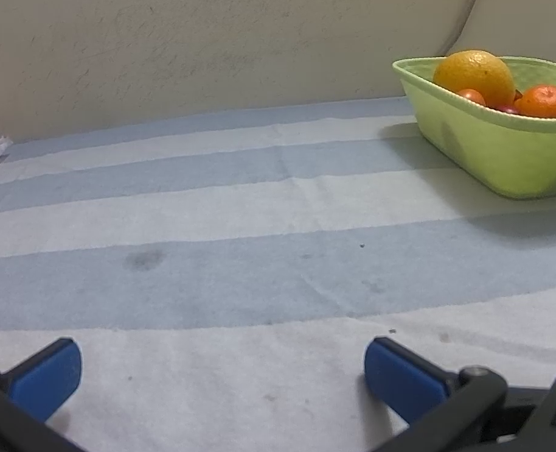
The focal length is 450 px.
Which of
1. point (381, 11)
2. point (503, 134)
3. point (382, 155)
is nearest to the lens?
point (503, 134)

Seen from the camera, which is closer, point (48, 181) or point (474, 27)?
point (48, 181)

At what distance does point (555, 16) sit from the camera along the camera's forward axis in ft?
1.363

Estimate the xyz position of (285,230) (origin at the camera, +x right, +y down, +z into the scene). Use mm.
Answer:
(4, 2, 235)

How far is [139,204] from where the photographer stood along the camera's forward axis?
0.894 ft

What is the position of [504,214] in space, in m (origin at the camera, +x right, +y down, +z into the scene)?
(0.127, -0.007, 0.231)

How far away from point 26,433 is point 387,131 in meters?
0.333

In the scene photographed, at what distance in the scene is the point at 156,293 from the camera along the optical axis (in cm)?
20.0

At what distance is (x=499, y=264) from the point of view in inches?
7.72

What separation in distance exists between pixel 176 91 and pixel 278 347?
0.336m

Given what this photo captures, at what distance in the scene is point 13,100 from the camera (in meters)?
0.409

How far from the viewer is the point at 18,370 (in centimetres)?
9.5

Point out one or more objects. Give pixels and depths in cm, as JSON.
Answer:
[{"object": "striped bench", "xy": [218, 209], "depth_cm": 26.0}]

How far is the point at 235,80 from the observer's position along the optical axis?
43.4 centimetres

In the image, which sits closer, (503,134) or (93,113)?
(503,134)

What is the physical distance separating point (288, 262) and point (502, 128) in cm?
13.2

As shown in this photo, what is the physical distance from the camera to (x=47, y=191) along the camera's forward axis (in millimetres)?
306

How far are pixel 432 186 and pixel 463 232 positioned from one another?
49 mm
